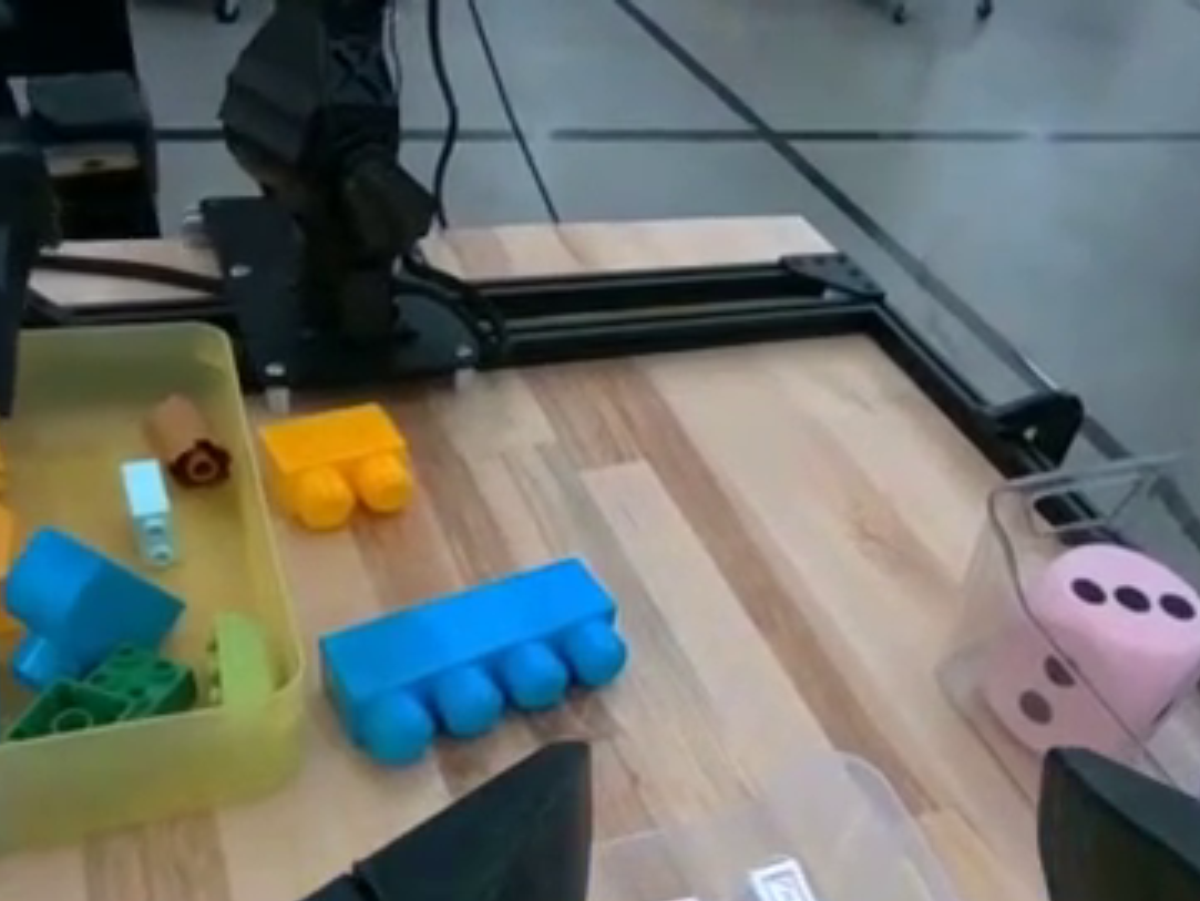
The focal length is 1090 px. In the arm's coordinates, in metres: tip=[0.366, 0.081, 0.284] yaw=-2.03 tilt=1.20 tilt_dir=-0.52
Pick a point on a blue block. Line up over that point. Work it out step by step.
Blue block: at (486, 649)
Where the gripper would land: below the picture
Error right in the picture ≈ -0.068 m
Error up in the picture ≈ 0.264 m
Picture right, in the arm's axes = (cos(yaw), sin(yaw)) = (cos(-2.03), sin(-2.03)) = (-0.443, -0.896)
Picture up, in the arm's axes = (-sin(yaw), cos(yaw)) = (0.896, -0.443)
Move = error right · picture right + error up · picture up = -0.068 · (-0.443, -0.896) + 0.264 · (0.896, -0.443) = (0.267, -0.056) m
Target = tip + move = (0.366, 0.081) + (0.267, -0.056) = (0.633, 0.025) m
Distance to move = √(0.267² + (-0.056)²) = 0.273 m
Lined up to begin with (within 0.02 m)? 0.273 ≥ 0.02, so no
